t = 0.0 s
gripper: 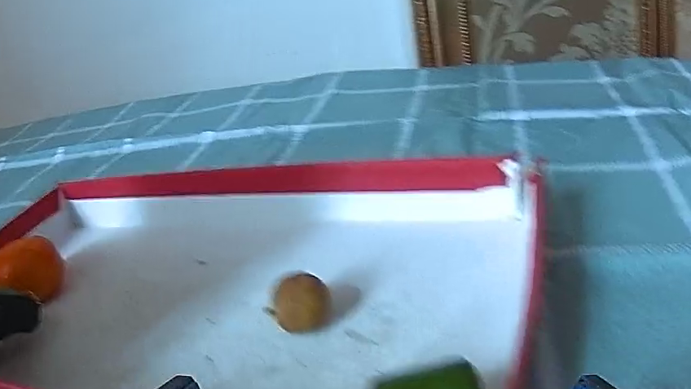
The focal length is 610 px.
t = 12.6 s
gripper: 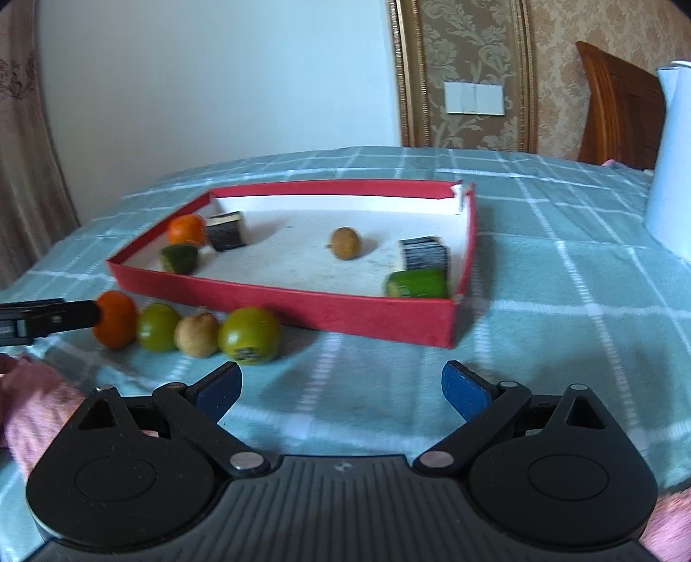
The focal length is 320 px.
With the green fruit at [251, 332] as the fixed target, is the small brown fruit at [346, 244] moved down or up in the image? down
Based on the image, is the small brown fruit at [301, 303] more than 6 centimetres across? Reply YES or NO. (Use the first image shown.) NO
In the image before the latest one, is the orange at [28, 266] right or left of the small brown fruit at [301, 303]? left
